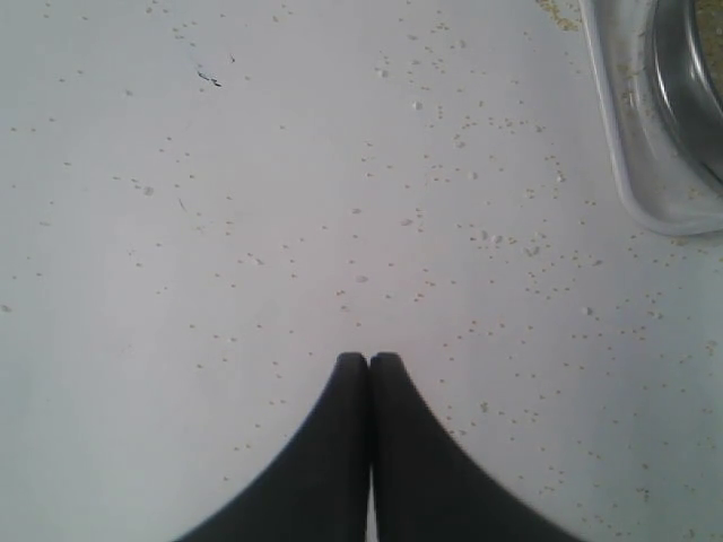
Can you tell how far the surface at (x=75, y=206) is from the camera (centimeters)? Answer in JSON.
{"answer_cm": 29.0}
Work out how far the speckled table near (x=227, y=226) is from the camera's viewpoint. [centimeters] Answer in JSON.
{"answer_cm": 29.6}
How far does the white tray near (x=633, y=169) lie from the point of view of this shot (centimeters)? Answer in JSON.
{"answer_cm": 31.5}
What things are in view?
A pale surface scattered with crumbs, part of a light-coloured tray, part of a round metal container, and the dark gripper.
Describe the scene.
A pale, flat surface is littered with small brownish crumbs or specks. At the top right, a light tray with a rounded corner is partly in view, with a round metal container inside it. A dark gripper points in from the bottom of the photo.
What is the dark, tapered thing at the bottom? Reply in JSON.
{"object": "gripper"}
